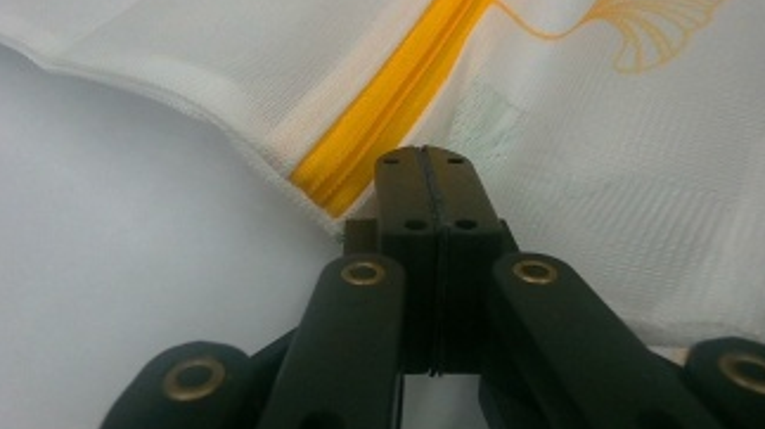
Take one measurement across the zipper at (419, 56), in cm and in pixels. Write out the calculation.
Actual span ≈ 1.3 cm
Endpoints: (401, 42), (446, 78)
Span in pixels = √((446 − 401)² + (78 − 42)²) = 58 px
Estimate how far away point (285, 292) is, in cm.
10.7
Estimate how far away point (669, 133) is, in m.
0.105
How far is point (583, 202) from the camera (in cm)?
10.0
